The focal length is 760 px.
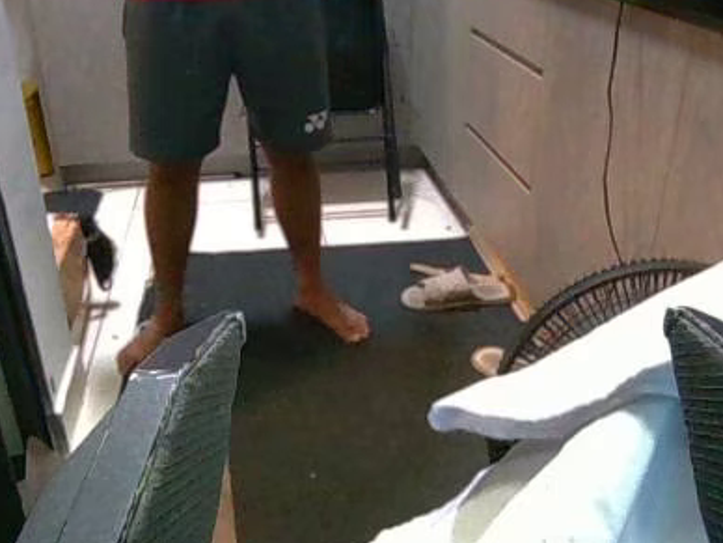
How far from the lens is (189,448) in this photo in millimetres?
86

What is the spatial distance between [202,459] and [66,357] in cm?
138.0

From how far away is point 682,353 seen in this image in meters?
0.109

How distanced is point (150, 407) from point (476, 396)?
8.28 inches

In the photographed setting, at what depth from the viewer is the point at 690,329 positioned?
10.7 centimetres

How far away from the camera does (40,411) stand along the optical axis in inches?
48.52

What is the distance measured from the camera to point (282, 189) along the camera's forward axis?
4.973 ft

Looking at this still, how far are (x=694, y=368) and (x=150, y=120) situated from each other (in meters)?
1.335

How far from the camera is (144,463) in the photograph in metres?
0.076

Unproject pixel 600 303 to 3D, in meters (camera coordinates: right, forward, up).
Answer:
(0.223, 0.715, -0.029)

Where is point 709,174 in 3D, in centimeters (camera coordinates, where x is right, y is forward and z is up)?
(44.9, 98.5, 12.6)

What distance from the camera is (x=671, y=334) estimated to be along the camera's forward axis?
11.4 cm

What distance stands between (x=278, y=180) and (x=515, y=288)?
57.9 centimetres

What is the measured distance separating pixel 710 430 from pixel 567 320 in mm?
647

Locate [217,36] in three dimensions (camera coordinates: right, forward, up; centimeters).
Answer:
(-24.7, 129.4, 40.3)

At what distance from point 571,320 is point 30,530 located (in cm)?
69.2

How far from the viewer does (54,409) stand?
1.272 metres

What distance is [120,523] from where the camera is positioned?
0.069 metres
